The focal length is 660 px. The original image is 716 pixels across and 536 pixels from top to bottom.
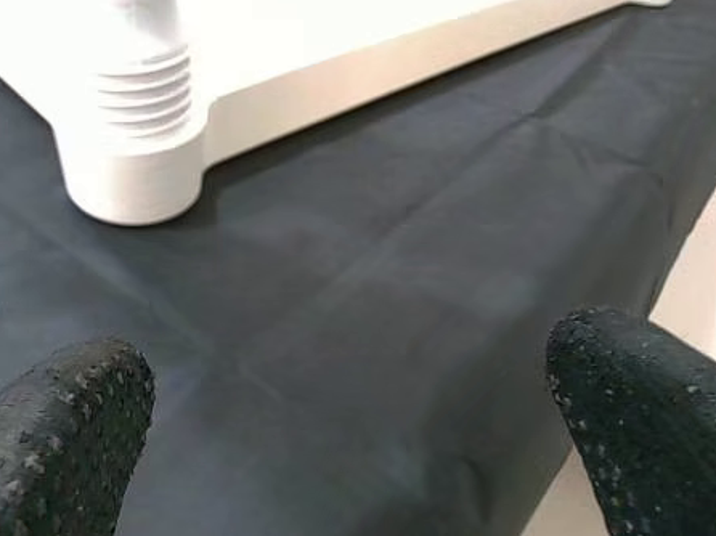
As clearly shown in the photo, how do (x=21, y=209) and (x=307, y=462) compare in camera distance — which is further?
(x=21, y=209)

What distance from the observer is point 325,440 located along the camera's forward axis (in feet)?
0.60

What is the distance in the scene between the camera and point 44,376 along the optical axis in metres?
0.08

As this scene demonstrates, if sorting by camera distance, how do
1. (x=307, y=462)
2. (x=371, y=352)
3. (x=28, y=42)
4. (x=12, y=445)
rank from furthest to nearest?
(x=28, y=42) > (x=371, y=352) > (x=307, y=462) > (x=12, y=445)

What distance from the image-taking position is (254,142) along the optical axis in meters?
0.28

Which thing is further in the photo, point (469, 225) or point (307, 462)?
point (469, 225)

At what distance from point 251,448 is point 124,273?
0.08 m

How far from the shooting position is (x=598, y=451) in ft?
0.29

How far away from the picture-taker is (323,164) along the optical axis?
0.922 feet

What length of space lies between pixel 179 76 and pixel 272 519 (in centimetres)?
14.2

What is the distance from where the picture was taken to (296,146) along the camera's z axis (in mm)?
287

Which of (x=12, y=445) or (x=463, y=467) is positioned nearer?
(x=12, y=445)

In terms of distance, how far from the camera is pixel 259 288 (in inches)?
8.75

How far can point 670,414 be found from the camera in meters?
0.08

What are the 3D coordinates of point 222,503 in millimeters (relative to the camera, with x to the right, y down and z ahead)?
(-35, 61, 163)

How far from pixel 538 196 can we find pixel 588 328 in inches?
8.07

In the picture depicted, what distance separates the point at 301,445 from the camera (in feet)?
0.59

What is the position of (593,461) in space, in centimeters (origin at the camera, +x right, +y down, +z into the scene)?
(3.2, 2.6, 8.9)

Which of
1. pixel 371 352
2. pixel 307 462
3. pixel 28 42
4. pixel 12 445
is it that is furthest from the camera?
pixel 28 42

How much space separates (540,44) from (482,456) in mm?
305

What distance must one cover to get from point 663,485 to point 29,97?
0.28 m

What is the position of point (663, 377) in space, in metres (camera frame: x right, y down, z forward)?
(0.036, 0.013, 0.079)

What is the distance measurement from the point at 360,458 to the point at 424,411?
0.088 feet
